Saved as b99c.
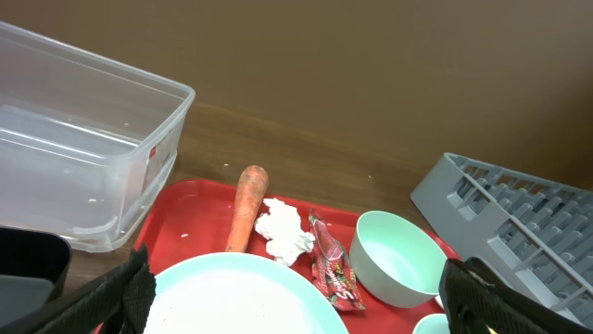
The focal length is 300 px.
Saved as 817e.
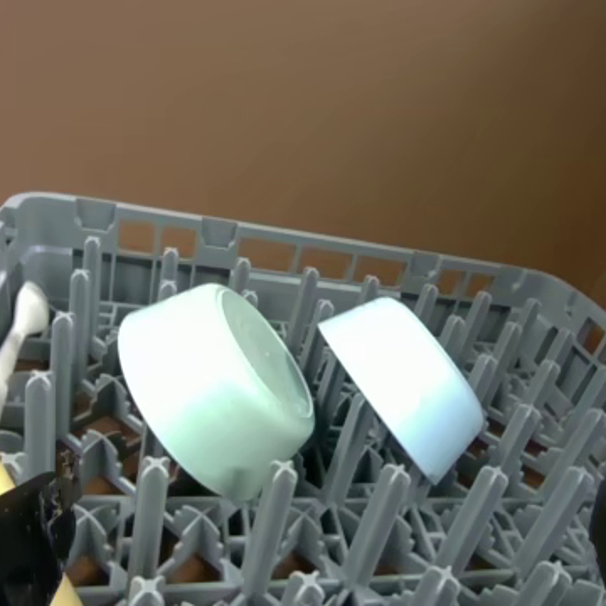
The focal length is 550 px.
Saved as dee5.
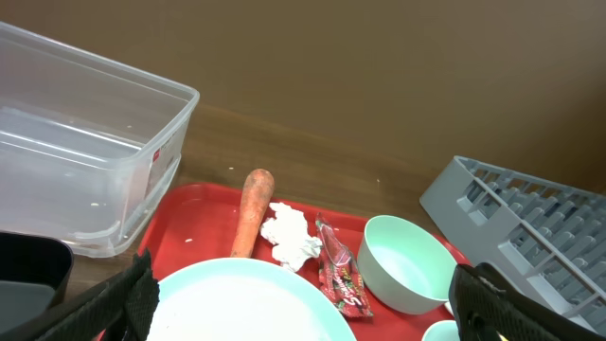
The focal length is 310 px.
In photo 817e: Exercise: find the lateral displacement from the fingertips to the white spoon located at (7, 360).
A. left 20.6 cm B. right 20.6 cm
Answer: A
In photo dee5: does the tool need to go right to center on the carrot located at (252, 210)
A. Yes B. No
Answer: B
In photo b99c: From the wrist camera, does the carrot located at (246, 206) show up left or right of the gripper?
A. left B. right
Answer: A
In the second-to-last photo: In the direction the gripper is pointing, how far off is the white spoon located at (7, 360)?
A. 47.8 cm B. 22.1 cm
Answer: B
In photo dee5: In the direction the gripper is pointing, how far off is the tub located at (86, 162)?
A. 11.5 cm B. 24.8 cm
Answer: A
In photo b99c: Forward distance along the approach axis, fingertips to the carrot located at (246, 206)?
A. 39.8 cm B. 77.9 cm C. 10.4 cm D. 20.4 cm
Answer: D
